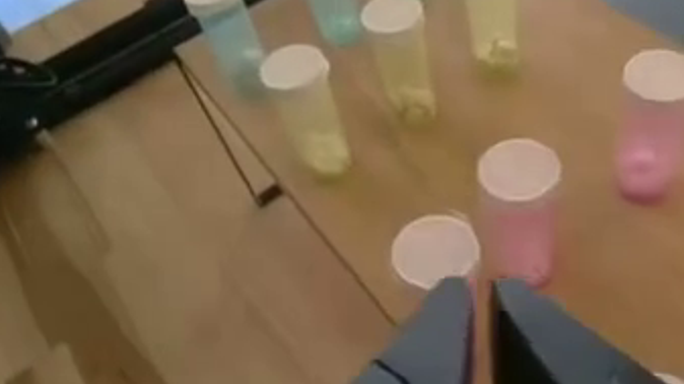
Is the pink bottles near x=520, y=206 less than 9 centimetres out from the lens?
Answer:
Nope
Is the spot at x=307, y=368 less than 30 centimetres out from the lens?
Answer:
Nope
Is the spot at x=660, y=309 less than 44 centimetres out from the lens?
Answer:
Yep
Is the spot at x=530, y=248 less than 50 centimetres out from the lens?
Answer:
Yep
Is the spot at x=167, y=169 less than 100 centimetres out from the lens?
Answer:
Yep
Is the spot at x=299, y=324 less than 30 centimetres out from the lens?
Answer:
Nope
